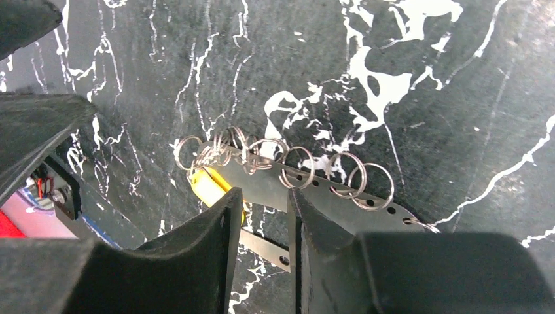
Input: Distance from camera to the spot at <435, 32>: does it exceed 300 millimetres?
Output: No.
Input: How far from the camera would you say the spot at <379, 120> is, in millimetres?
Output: About 130 millimetres.
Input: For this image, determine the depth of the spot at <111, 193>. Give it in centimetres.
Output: About 29.2 centimetres.
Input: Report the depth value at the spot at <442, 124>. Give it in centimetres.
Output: About 11.8 centimetres.
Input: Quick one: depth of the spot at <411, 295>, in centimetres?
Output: About 3.0 centimetres.
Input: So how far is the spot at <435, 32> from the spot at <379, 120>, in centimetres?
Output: About 4.0 centimetres.
